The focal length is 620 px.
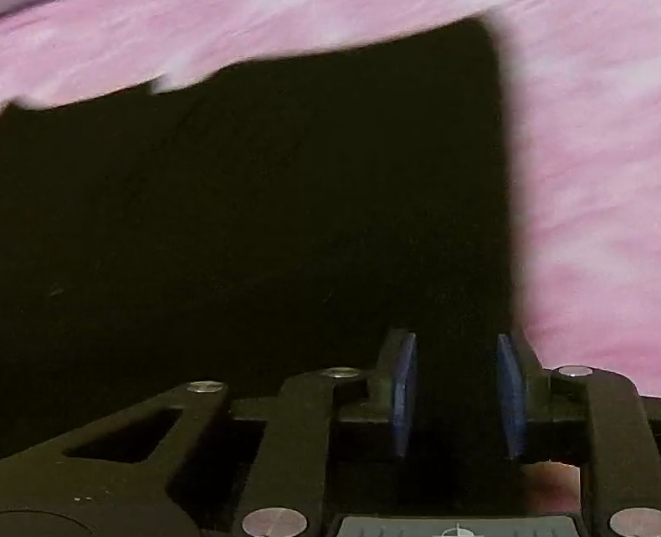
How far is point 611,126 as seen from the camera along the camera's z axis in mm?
270

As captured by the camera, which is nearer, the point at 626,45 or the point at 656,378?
the point at 656,378

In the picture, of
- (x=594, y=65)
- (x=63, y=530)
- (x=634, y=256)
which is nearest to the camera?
(x=63, y=530)

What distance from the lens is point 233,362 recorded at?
7.95 inches

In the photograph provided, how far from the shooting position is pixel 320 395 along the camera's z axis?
0.092 metres

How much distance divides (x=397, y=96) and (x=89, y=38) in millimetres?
419

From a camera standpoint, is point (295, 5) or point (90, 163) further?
point (295, 5)

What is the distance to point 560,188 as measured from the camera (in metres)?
0.249

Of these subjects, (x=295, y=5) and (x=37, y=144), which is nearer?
(x=37, y=144)

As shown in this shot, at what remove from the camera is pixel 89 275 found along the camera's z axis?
286 mm

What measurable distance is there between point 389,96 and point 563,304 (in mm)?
162

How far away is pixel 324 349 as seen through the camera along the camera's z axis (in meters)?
0.195

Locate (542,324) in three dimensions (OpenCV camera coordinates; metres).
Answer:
(0.070, 0.020, 0.201)

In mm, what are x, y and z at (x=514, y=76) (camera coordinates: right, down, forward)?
(100, -106, 325)

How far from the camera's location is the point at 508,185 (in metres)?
0.249

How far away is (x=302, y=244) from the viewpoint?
25.8 cm

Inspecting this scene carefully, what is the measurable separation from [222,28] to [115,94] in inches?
4.55

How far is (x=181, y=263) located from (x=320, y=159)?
8.3 cm

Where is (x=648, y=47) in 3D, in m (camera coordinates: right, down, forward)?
(0.182, -0.127, 0.312)

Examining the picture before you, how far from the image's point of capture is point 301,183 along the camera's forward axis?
288 millimetres

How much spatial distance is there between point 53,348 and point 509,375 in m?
0.188

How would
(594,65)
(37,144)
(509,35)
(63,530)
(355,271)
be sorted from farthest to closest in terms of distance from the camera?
(37,144) → (509,35) → (594,65) → (355,271) → (63,530)

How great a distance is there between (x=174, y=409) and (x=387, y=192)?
0.626 ft
